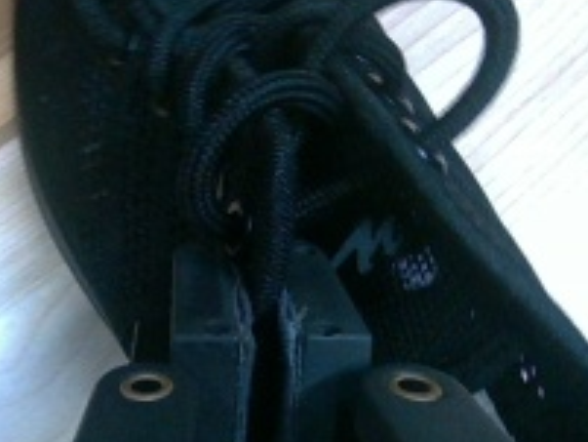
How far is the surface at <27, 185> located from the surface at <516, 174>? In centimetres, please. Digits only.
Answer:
15.5
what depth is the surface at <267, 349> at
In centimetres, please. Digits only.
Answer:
8.9
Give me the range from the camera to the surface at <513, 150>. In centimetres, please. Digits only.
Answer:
21.9
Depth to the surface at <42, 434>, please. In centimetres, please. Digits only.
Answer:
16.9
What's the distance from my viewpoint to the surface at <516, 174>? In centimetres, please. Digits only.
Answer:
21.6
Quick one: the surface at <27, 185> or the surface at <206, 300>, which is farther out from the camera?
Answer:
surface at <27, 185>
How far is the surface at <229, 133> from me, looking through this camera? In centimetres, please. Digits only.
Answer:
10.1
